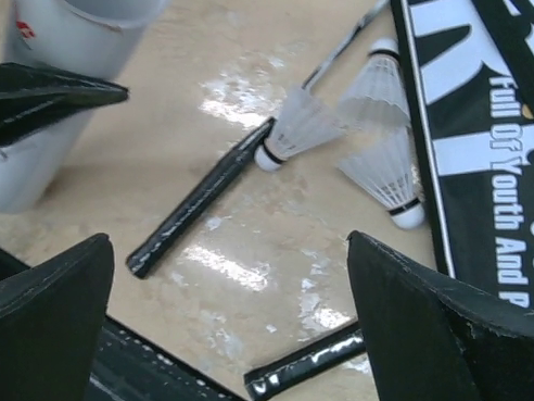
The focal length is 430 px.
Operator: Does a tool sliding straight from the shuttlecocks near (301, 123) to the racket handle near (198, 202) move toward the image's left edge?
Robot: yes
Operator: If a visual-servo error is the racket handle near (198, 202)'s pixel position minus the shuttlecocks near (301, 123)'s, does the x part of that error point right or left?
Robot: left
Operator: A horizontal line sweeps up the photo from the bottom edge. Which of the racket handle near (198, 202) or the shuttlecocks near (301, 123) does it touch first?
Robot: the racket handle
